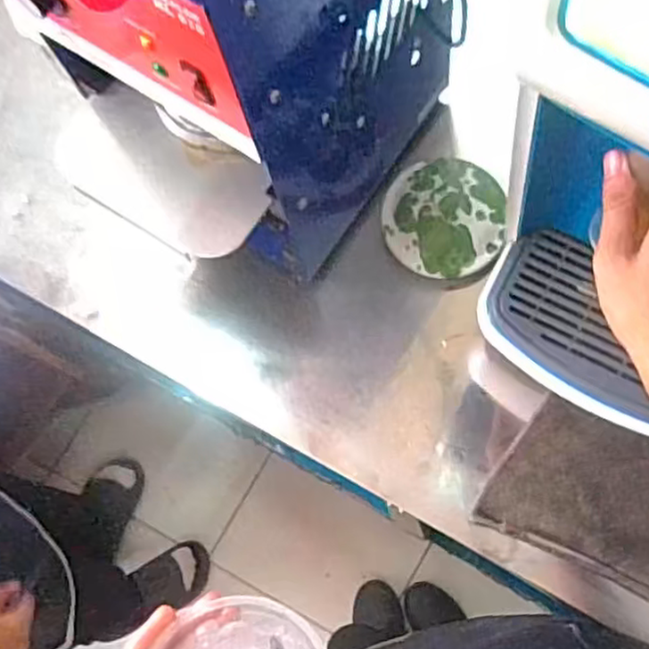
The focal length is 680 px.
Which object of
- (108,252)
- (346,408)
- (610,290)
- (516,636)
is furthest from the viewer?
(108,252)

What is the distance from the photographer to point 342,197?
68.3 centimetres

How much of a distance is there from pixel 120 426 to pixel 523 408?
1.124m

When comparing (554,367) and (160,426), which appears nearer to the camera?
(554,367)

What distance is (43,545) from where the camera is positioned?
0.955 metres

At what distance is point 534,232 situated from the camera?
582 mm

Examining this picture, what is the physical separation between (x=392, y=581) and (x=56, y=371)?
837 millimetres

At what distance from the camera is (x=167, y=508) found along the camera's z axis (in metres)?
1.511

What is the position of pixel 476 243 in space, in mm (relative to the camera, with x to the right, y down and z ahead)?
(148, -72, 664)

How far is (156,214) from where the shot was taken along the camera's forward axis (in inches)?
23.34

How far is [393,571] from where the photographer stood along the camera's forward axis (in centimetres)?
138.0

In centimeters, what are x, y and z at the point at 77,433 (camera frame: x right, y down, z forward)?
(-52.7, 25.3, 154.3)

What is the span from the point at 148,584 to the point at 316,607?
1.161ft

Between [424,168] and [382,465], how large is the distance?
29.2 centimetres

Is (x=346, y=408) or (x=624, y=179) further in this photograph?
(x=346, y=408)

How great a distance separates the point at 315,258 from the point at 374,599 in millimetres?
901

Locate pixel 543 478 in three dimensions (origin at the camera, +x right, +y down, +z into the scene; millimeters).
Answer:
(200, 141, 585)

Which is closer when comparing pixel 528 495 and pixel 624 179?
pixel 624 179

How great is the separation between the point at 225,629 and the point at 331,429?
0.339m

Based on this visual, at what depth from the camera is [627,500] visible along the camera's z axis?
56.4 cm

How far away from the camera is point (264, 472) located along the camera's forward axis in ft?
4.916

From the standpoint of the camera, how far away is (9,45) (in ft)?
2.793

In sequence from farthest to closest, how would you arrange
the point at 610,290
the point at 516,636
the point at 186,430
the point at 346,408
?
1. the point at 186,430
2. the point at 346,408
3. the point at 516,636
4. the point at 610,290
